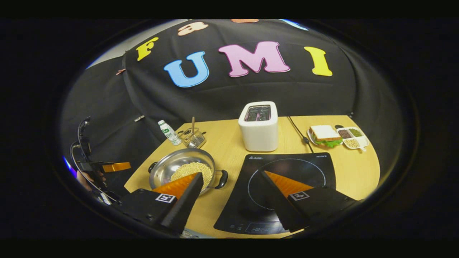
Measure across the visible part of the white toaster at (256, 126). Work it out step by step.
Real size ≈ 12.2 cm
Opposite edges: (239, 127), (278, 126)
Size in pixels = √((278 − 239)² + (127 − 126)²) = 39 px
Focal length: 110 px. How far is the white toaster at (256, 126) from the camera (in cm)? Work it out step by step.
Depth = focal length × real size ÷ size in pixels = 110 × 12.2 ÷ 39 = 34.4 cm
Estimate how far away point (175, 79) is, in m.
0.625
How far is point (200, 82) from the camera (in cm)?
63.8
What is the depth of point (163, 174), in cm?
37.4
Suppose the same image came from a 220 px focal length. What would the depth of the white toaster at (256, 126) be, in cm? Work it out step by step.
Depth = focal length × real size ÷ size in pixels = 220 × 12.2 ÷ 39 = 68.8 cm
